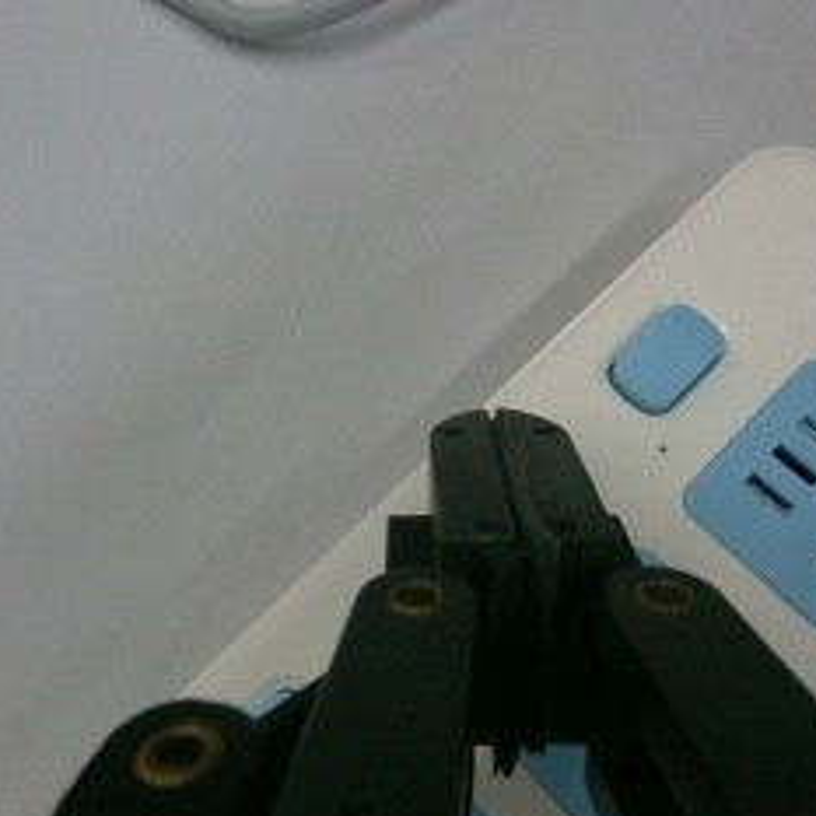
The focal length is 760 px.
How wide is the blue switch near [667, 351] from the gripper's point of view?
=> 1.3 centimetres, roughly.
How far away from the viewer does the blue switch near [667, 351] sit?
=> It's roughly 12.1 centimetres from the lens.
